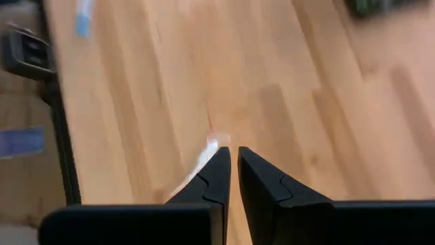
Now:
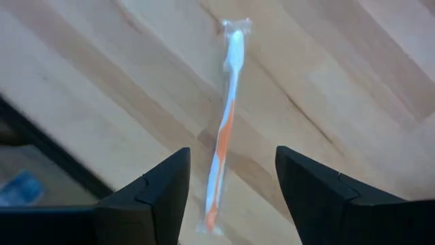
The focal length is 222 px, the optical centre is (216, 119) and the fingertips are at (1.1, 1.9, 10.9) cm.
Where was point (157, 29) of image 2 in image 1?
[173, 108]
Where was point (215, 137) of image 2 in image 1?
[164, 198]
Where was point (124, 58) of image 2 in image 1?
[143, 112]
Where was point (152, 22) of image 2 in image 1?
[173, 102]
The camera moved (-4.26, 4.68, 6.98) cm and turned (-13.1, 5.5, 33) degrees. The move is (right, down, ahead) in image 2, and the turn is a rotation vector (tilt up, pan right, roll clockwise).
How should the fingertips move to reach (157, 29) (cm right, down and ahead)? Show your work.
Match in image 1: (173, 108)
Lens distortion: small
Without the rotation = (173, 108) rotated by (13.1, -5.5, -33) degrees = (136, 91)
Disparity in y = 91 − 29 = 62 px
Pixels from centre = 91 − 119 = -28 px
Depth = (focal length × move down − pixels from centre × move ahead) ÷ disparity = (222 × 4.68 − (-28) × 6.98) ÷ 62 = (1038.96 − (-195.44)) ÷ 62 = 1234.4 ÷ 62 = 19.9 cm
Right of the camera = (x − centre x) × depth ÷ focal length = (157 − 216) × 19.9 ÷ 222 = -5.3 cm
Down from the camera = (y − centre y) × depth ÷ focal length = (29 − 119) × 19.9 ÷ 222 = -8.1 cm
From the fingertips = (right, down, depth) − fingertips = (-5.3, -8.1, 19.9) − (1.1, 1.9, 10.9) = (-6.4, -10.0, 9.0) cm
If I closed now, would that point be between the fingertips? no
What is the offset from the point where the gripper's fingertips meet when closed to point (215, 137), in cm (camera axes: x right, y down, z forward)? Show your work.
Match in image 1: (164, 198)
Lens distortion: small
Without the rotation = (164, 198) rotated by (13.1, -5.5, -33) degrees = (182, 168)
Disparity in x = 182 − 215 = -33 px
Pixels from centre = 182 − 216 = -34 px
Depth = (focal length × move right − pixels from centre × move ahead) ÷ disparity = (222 × (-4.26) − (-34) × 6.98) ÷ (-33) = (-945.72 − (-237.32)) ÷ (-33) = -708.4 ÷ (-33) = 21.5 cm
Right of the camera = (x − centre x) × depth ÷ focal length = (215 − 216) × 21.5 ÷ 222 = -0.1 cm
Down from the camera = (y − centre y) × depth ÷ focal length = (137 − 119) × 21.5 ÷ 222 = 1.7 cm
From the fingertips = (right, down, depth) − fingertips = (-0.1, 1.7, 21.5) − (1.1, 1.9, 10.9) = (-1.2, -0.2, 10.6) cm
If I closed now, would that point be between the fingertips? no
